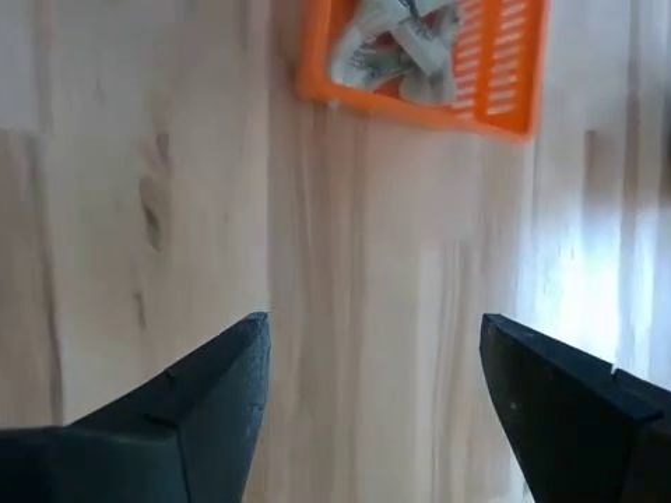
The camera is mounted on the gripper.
Input: Report the depth value at point (417,289). (Unit: inches) A rough figure will do. Don't use digits.
Output: Ten inches.
Input: Report the depth value at point (647,129). (Unit: inches) A rough figure will do. Don't use digits.
Output: Thirteen inches.
Input: Report the depth value at point (640,282). (Unit: inches) A rough figure will do. Don't use digits.
Output: Thirteen inches.
Input: Report the depth value at point (590,45). (Unit: inches) A rough figure will do. Don't use digits.
Output: Twelve inches.
Input: Report the depth value at point (35,199). (Unit: inches) A rough figure will do. Don't use digits.
Output: Seven inches.
Input: Report the depth value at point (285,373). (Unit: inches) A rough figure will do. Don't use digits.
Output: Nine inches.
Input: Report the point-to-point distance between point (640,282) and point (597,478). (Unit: inches) A rough figure will do. Don't use digits.
Output: Thirteen inches.
Input: Are the camera and point (597,478) separated by more than 1 inch?
Output: Yes.
